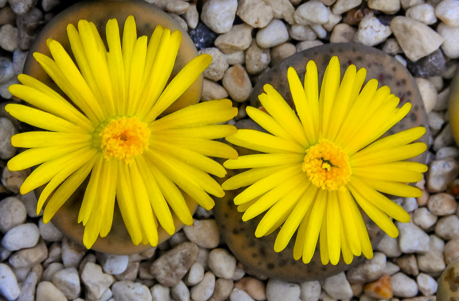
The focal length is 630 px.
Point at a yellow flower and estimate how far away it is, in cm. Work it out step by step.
Position in the image: (121, 131)
Edges: (42, 54), (205, 208)
Span in pixels = sqrt((205 - 42)^2 + (208 - 54)^2) = 224 px
True span: about 3.2 cm
Distance = focal length * true span / span in pixels = 630 * 3.2 / 224 = 9.0 cm
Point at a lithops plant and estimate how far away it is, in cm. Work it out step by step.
Position in the image: (278, 78)
Edges: (256, 272), (373, 49)
Span in pixels = sqrt((373 - 256)^2 + (272 - 49)^2) = 252 px
True span: about 4.2 cm
Distance = focal length * true span / span in pixels = 630 * 4.2 / 252 = 10.5 cm
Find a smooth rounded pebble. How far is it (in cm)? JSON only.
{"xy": [415, 37], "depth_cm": 10.9}
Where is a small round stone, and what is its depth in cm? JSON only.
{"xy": [222, 263], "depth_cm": 10.8}
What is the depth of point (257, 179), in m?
0.091
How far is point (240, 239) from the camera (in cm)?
10.4
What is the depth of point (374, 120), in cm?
9.1
